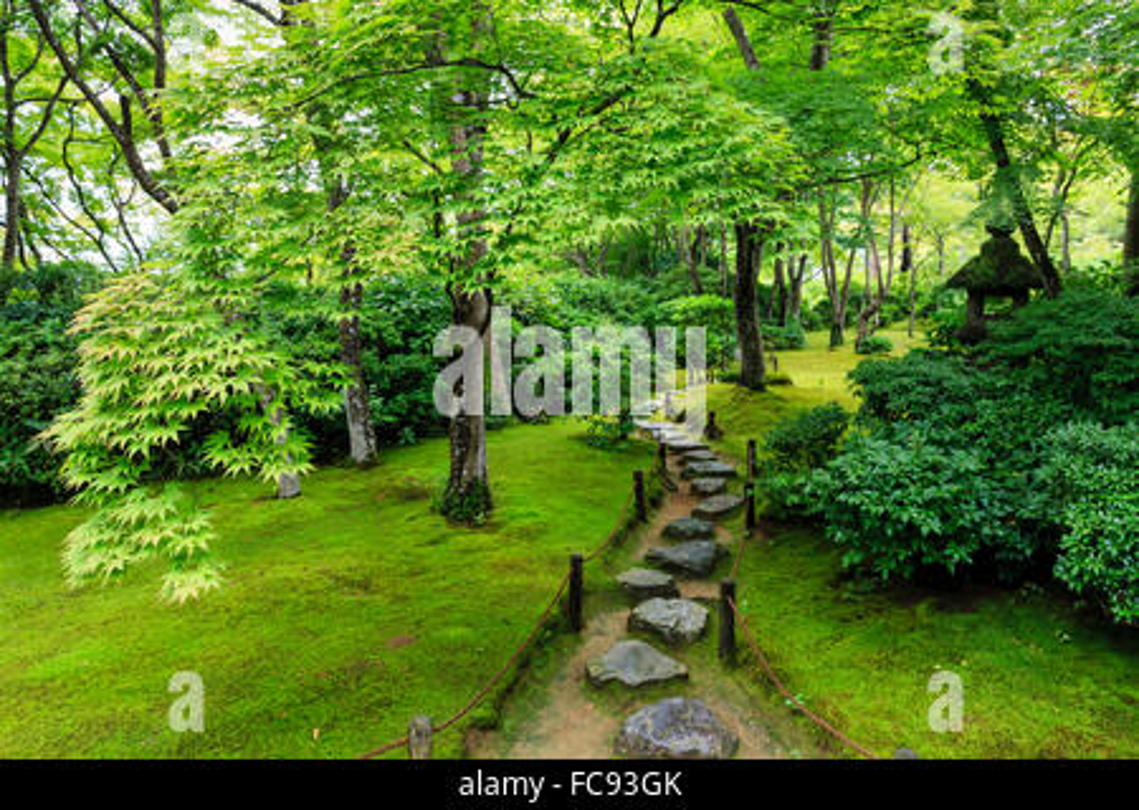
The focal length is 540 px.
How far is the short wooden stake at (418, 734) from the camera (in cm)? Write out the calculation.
Edge pixels: (420, 715), (420, 759)
Actual size ≈ 25.7 cm
Size in the image = 759 - 715 = 44 px
Depth = focal length * actual size / size in the image = 540 * 25.7 / 44 = 315.4 cm
